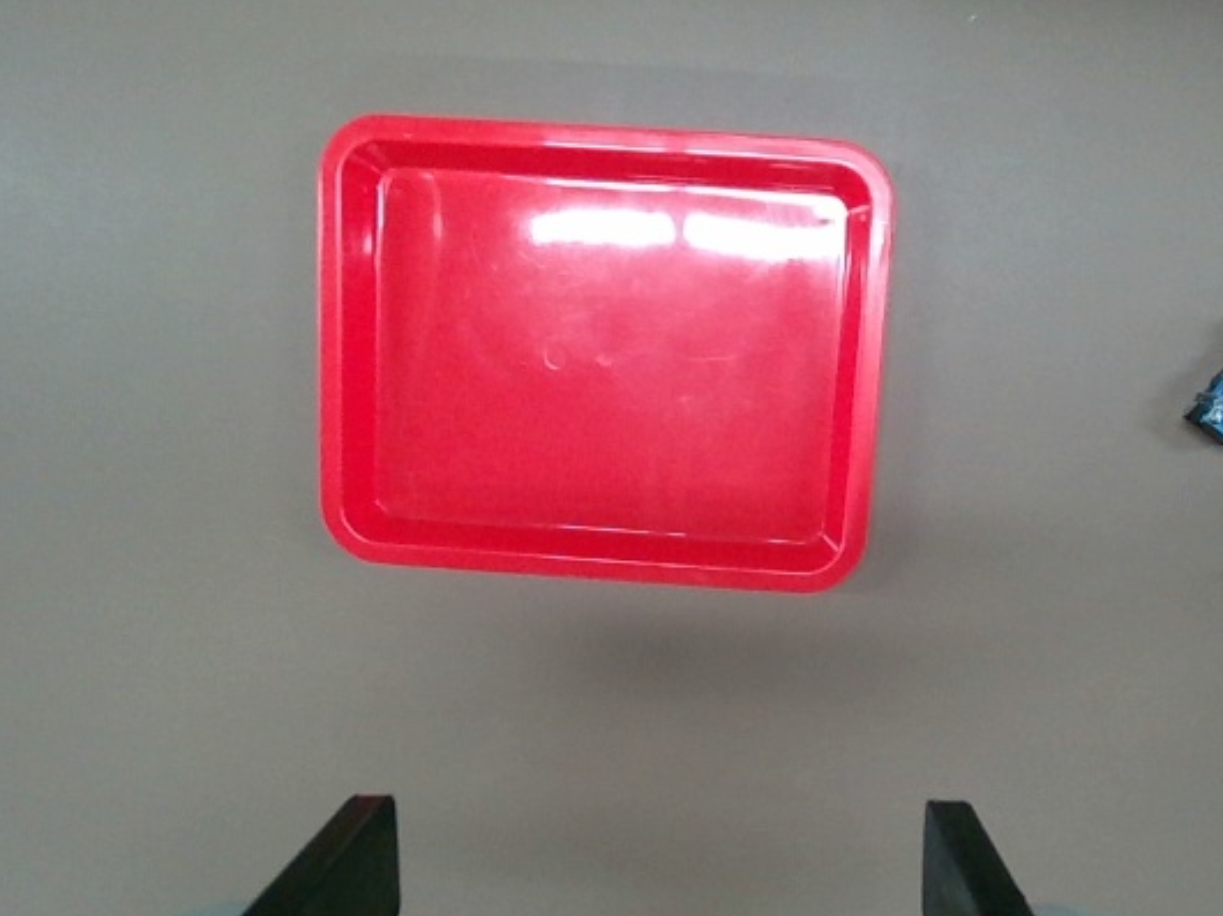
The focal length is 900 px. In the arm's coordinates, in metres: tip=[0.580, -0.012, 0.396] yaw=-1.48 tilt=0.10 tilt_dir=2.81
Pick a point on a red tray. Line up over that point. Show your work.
Red tray: at (603, 338)
Where the gripper would land: (729, 466)
Error right in the picture ≈ -0.076 m
Error up in the picture ≈ 0.080 m
Picture right, in the arm's axes = (cos(yaw), sin(yaw)) = (cos(-1.48), sin(-1.48)) = (0.091, -0.996)
Picture up, in the arm's axes = (-sin(yaw), cos(yaw)) = (0.996, 0.091)
Move = error right * picture right + error up * picture up = -0.076 * (0.091, -0.996) + 0.080 * (0.996, 0.091) = (0.073, 0.083) m
Target = tip + move = (0.580, -0.012) + (0.073, 0.083) = (0.653, 0.071) m
Distance to move = sqrt(0.073^2 + 0.083^2) = 0.111 m
Already lined up (within 0.02 m)? 0.111 >= 0.02, so no
